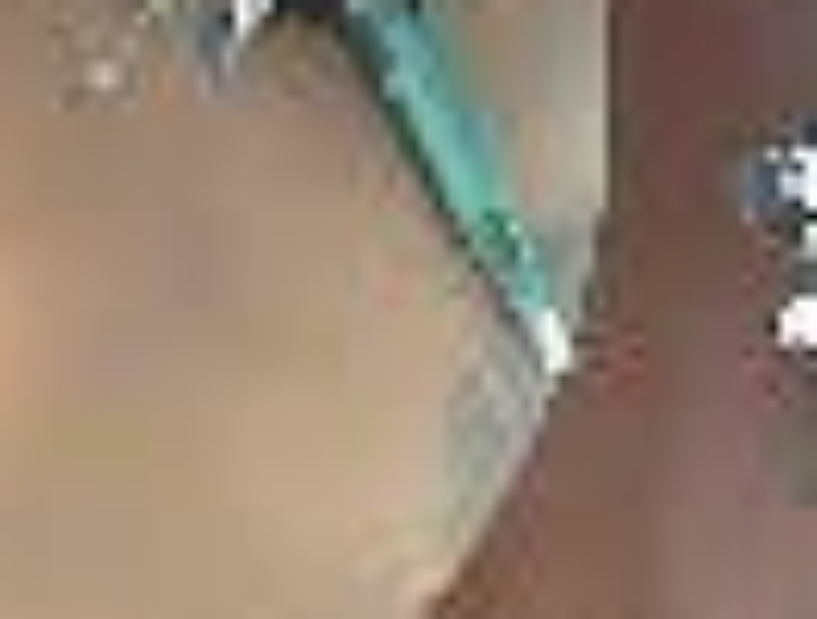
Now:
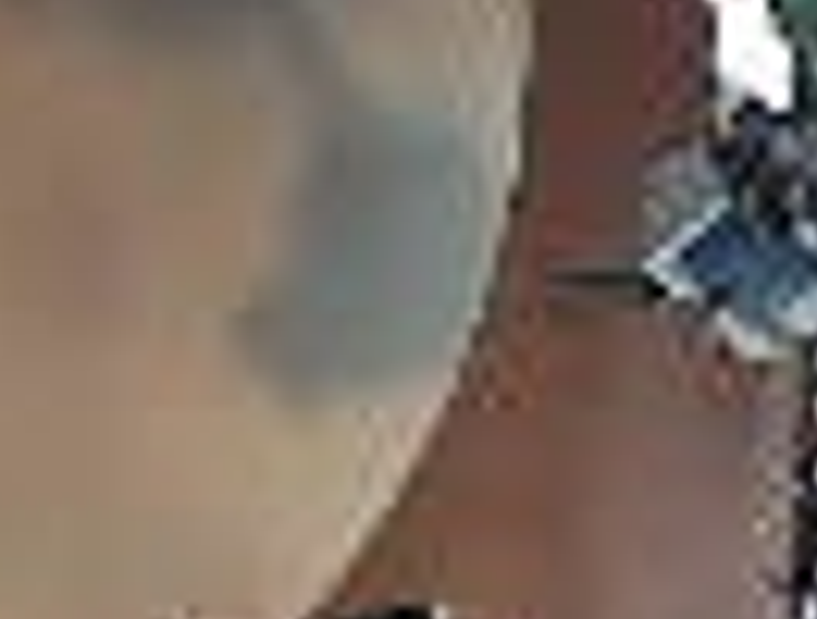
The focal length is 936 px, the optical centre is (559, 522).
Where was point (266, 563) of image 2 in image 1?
[364, 567]
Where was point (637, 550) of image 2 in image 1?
[711, 561]
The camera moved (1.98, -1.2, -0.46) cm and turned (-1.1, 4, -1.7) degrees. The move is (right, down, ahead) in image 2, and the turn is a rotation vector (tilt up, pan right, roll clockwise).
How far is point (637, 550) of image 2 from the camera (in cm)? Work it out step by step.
In image 1: (711, 561)
Lens distortion: small
With the camera's turn undone = (711, 561) rotated by (1.1, -4, 1.7) degrees = (644, 546)
Shift in x = 644 − 637 = 7 px, too small to triangulate
Depth ≈ 241.8 cm
